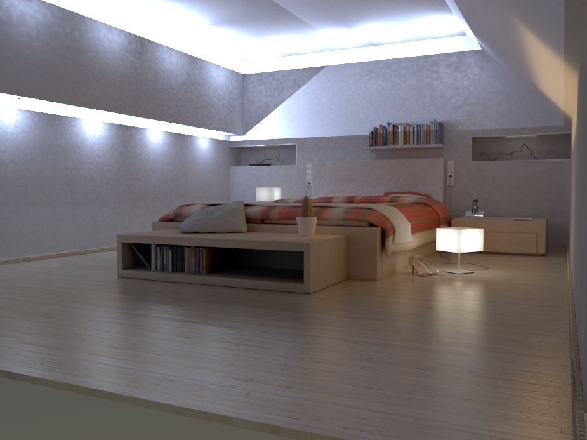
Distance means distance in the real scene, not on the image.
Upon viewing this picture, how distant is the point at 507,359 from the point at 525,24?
1948 millimetres

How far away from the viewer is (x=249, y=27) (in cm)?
608

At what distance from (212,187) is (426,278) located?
13.5ft

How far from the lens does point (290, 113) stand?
7382 mm

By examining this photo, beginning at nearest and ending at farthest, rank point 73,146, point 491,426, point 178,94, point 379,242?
point 491,426
point 379,242
point 73,146
point 178,94

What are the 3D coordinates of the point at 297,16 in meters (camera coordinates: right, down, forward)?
(0.04, -2.06, 5.71)

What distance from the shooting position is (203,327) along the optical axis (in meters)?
2.52

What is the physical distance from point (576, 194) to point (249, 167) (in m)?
5.31

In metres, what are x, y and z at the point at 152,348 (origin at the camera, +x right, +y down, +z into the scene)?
(-0.55, 0.50, 2.19)

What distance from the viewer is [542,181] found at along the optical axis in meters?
6.13

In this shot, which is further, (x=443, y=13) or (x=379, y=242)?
(x=443, y=13)

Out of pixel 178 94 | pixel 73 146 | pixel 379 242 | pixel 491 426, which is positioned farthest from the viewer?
pixel 178 94

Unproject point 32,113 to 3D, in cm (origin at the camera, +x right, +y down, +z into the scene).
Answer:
(-228, -92, 489)

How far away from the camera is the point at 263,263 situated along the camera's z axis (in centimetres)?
409

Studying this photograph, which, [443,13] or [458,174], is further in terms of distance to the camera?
[458,174]

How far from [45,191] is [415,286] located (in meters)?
3.39

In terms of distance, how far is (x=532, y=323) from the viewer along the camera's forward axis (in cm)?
260

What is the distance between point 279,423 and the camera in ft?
4.85

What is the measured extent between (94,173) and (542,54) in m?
4.11

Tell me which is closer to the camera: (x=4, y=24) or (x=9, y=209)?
(x=4, y=24)

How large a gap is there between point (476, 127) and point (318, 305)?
417 centimetres

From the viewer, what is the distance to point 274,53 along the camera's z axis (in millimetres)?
7197

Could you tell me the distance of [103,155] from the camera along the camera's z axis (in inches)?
223
